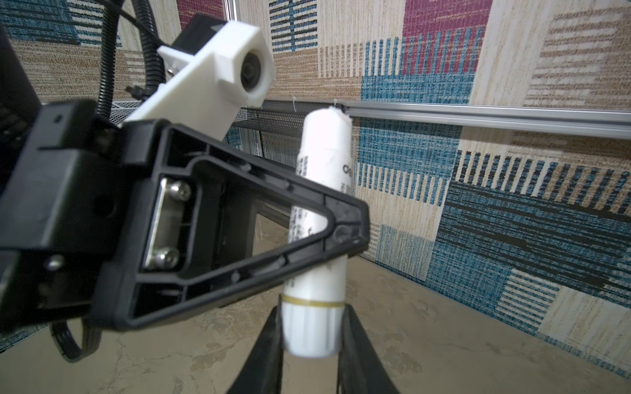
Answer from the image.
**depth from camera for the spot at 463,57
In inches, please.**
15 in.

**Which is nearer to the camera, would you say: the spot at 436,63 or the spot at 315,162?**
The spot at 315,162.

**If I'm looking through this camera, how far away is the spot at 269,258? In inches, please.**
3 in.

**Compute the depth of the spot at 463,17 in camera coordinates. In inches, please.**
14 in.

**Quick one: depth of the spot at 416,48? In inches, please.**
17 in.

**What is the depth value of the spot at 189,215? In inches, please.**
3 in.

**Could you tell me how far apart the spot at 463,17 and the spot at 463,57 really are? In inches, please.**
2 in.

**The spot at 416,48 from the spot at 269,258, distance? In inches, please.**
19 in.

